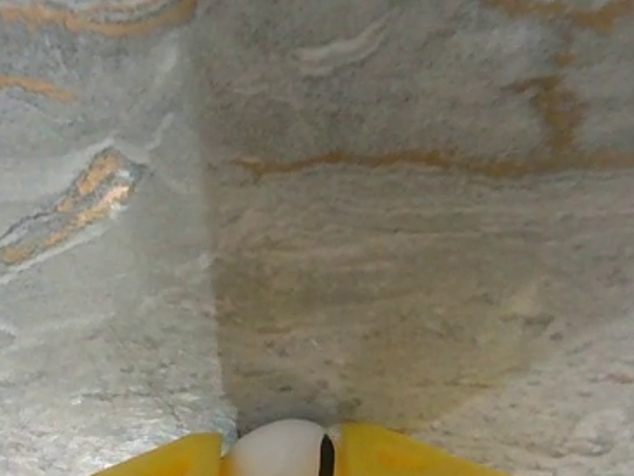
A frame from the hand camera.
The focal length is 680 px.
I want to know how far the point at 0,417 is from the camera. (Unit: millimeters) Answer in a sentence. It's 100 mm away.
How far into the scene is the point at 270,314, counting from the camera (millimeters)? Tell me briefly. Looks like 82 mm.
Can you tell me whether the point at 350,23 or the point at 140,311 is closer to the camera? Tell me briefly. The point at 350,23, by the look of it.
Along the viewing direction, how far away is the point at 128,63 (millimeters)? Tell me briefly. About 64 mm from the camera.
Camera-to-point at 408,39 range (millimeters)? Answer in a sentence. The depth is 60 mm.
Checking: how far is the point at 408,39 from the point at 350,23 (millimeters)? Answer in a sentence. The distance is about 5 mm.
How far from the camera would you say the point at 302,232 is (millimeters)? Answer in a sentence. That's 74 mm.
